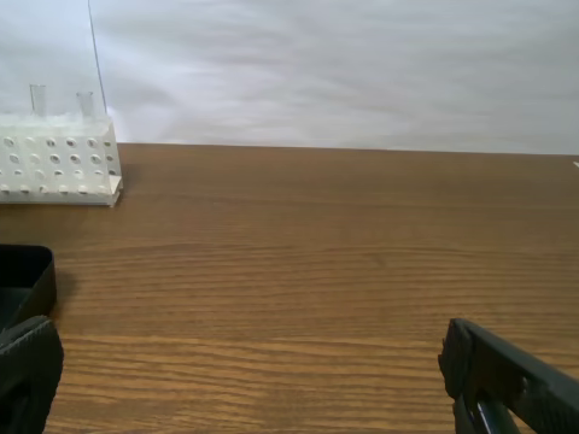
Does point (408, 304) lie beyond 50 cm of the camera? no
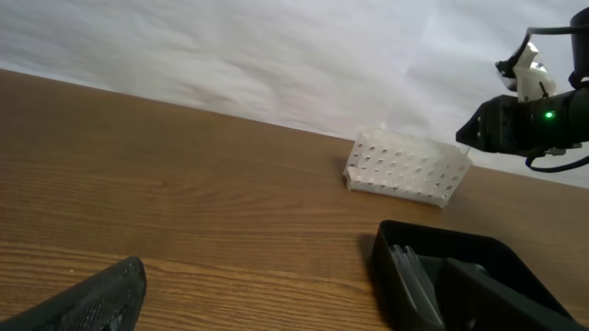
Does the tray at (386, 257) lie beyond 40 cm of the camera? no
